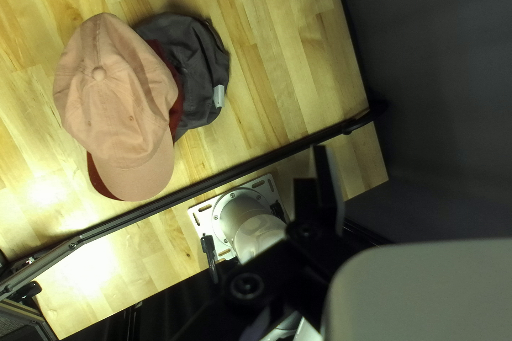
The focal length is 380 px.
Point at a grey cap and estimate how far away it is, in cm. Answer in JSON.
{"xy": [185, 34], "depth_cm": 61.3}
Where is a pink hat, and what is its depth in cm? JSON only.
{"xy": [114, 82], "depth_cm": 52.2}
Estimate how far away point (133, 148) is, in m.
0.56
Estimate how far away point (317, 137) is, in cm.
77.5
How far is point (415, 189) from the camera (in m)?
0.80
